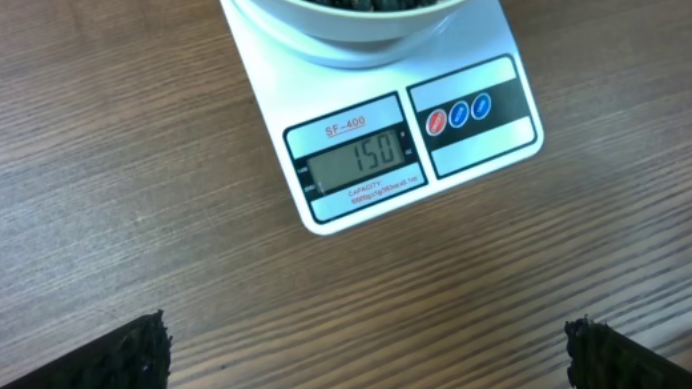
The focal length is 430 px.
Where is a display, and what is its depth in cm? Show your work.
Position in the image: (370, 155)
Endpoints: (312, 177), (398, 144)
Size in pixels = √((398 - 312)² + (177 - 144)²) = 92 px
Physical size ≈ 5.1 cm
Depth = focal length · physical size / size in pixels = 430 · 5.1 / 92 = 23.8 cm
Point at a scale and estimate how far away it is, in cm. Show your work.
Position in the image: (387, 132)
Endpoints: (259, 102), (502, 13)
Size in pixels = √((502 - 259)² + (102 - 13)²) = 259 px
Physical size ≈ 15.0 cm
Depth = focal length · physical size / size in pixels = 430 · 15.0 / 259 = 24.9 cm
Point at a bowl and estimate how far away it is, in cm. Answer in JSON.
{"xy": [332, 23], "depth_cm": 16.9}
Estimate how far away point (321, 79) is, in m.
0.235
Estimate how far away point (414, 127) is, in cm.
24.4
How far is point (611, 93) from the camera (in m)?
0.286
